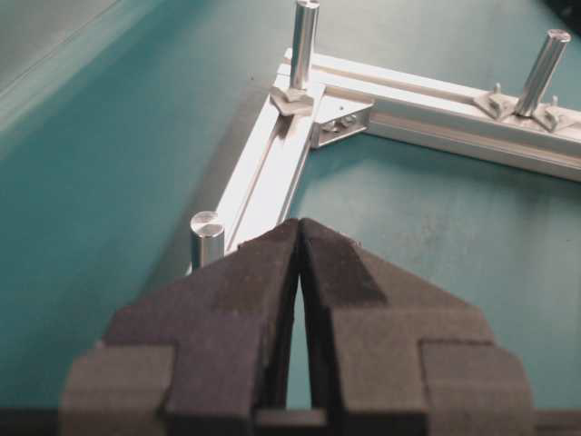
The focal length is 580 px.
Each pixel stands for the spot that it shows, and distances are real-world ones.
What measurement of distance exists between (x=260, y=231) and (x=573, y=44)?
375mm

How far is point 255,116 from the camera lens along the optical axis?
37.9 centimetres

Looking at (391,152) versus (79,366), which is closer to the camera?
(79,366)

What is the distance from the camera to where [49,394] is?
0.240 m

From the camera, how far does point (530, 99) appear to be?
0.342m

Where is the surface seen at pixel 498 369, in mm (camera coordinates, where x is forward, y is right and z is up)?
(69, 26, -18)

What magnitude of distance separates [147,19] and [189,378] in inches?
16.90

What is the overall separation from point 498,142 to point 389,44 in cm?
14.5

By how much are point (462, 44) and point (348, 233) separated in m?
0.247

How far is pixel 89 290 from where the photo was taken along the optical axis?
0.275 m

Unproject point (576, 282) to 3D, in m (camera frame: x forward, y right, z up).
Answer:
(0.306, 0.158, -0.035)

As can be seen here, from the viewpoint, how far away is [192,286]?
0.304 feet

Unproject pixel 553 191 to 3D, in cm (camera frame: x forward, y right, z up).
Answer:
(35.5, 16.8, 1.5)

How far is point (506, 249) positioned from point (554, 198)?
60 millimetres

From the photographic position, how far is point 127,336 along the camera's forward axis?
7.5 centimetres

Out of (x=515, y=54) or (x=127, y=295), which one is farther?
(x=515, y=54)

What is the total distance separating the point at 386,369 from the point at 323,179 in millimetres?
278

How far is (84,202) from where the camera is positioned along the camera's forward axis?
12.34 inches

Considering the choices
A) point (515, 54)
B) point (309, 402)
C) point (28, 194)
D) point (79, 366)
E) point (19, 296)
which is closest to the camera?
point (79, 366)

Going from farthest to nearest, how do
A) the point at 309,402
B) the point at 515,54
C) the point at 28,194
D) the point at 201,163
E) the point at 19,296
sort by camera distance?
the point at 515,54 > the point at 201,163 > the point at 28,194 > the point at 19,296 > the point at 309,402

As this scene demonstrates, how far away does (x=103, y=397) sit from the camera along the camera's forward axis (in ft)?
0.214

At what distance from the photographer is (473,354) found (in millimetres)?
71

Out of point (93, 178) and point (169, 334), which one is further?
point (93, 178)
